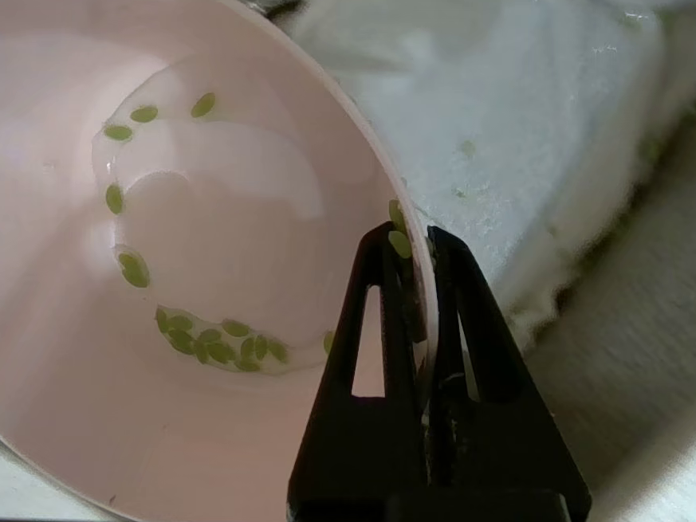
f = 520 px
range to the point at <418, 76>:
38.3 centimetres.
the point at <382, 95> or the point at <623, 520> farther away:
The point at <382, 95>.
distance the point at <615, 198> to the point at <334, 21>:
24.4 centimetres.
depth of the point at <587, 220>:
36.8 centimetres.
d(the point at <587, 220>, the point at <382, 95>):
17.8 centimetres.
